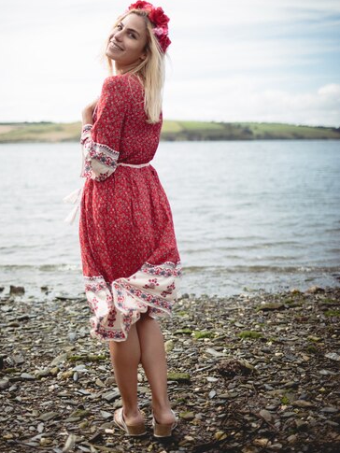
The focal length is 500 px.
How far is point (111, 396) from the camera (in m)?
4.70
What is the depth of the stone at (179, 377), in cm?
497.9
